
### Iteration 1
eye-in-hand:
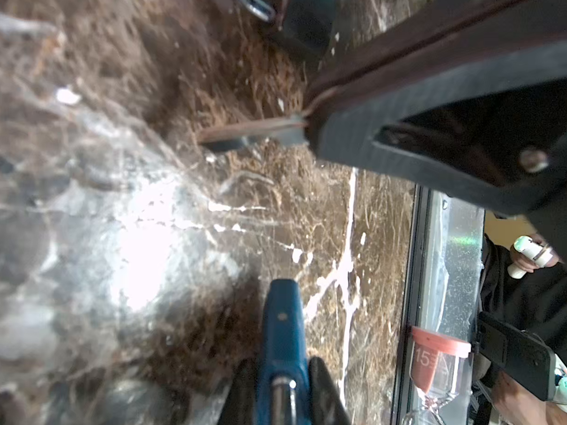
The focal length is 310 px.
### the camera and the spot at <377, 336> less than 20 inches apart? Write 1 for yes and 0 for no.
1

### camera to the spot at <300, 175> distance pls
4.9 inches

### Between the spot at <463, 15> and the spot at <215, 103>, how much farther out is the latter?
0.9 inches

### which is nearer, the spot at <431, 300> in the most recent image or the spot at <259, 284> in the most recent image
the spot at <259, 284> in the most recent image


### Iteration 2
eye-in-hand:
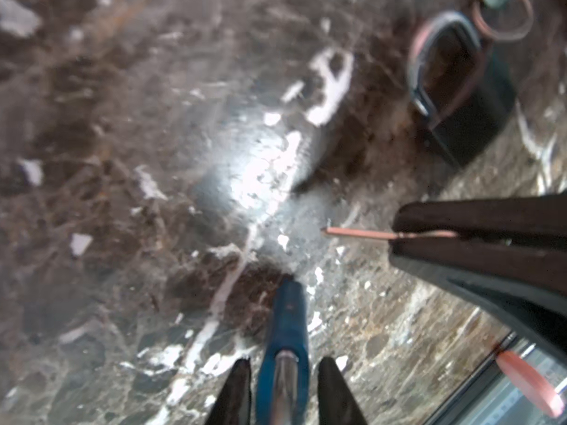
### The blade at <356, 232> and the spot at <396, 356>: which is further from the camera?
the spot at <396, 356>

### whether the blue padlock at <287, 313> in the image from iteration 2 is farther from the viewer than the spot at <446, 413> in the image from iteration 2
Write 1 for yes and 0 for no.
0

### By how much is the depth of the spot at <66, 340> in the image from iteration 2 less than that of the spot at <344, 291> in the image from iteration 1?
3.0 inches

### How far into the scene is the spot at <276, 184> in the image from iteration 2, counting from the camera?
3.9 inches

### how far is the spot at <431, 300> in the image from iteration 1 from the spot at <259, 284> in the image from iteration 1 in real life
10.7 inches

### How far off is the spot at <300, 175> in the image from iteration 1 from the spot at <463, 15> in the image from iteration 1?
2.9 inches

